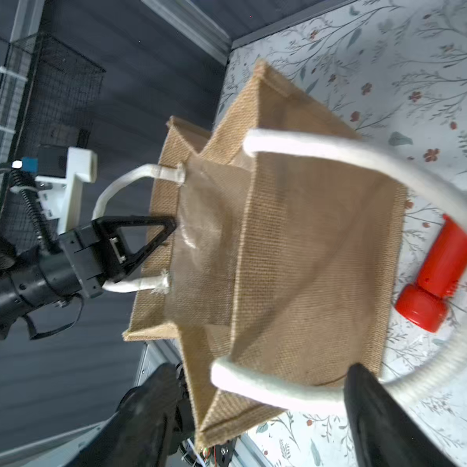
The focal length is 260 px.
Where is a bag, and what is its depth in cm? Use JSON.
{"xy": [279, 253], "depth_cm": 17.5}
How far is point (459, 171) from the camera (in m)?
0.30
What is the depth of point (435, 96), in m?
0.32
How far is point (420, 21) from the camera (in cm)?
34.9
